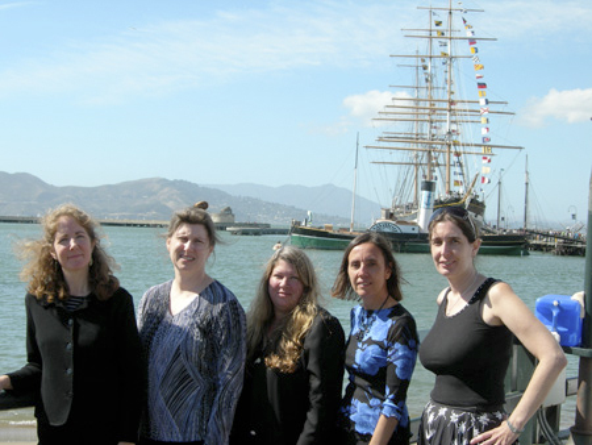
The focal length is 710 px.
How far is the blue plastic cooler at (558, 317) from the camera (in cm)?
363.5
